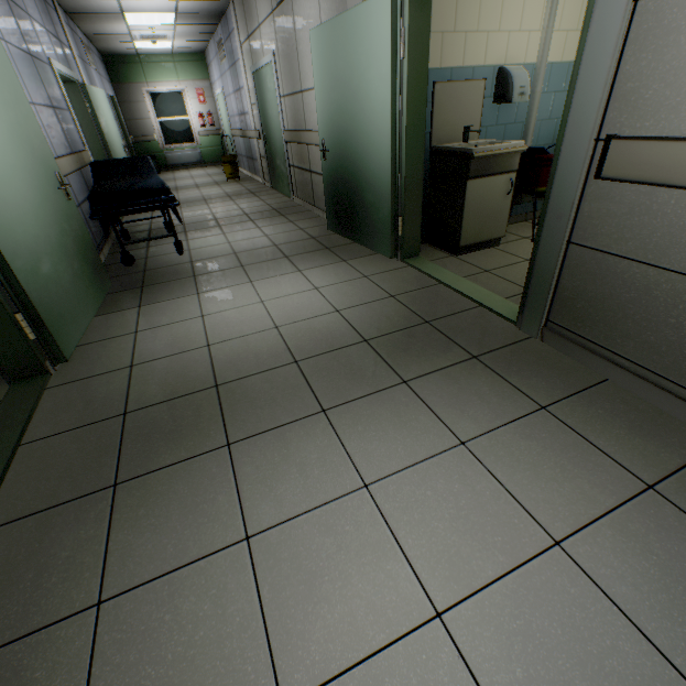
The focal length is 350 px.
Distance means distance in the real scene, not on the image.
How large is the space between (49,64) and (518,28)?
5.59 m

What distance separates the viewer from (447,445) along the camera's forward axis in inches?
64.3

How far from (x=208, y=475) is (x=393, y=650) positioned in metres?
0.98

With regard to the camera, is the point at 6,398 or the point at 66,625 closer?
the point at 66,625

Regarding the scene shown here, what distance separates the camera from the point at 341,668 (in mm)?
1008

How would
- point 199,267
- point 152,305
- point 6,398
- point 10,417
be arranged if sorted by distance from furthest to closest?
point 199,267 > point 152,305 > point 6,398 > point 10,417

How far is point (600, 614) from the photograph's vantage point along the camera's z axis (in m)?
1.07

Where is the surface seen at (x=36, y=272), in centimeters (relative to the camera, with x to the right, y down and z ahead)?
(-199, -46, 228)

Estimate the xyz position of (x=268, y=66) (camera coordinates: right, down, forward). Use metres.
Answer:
(-1.25, -4.60, 5.83)

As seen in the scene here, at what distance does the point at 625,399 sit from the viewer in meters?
1.80

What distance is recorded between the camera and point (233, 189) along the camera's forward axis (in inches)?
321

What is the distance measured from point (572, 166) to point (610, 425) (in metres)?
1.29

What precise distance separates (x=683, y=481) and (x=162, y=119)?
15307 millimetres

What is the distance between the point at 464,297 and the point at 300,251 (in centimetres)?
207

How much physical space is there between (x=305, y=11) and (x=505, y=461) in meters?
5.18

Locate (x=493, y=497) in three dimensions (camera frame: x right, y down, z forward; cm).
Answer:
(60, 61, 141)

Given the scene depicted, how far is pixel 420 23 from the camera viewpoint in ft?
8.59

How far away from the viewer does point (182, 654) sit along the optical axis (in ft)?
3.48

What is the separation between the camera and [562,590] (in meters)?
1.13

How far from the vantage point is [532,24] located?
3331 millimetres

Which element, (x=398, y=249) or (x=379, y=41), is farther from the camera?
(x=398, y=249)

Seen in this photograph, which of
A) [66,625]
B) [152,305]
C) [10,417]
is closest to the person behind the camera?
[66,625]

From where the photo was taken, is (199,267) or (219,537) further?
(199,267)
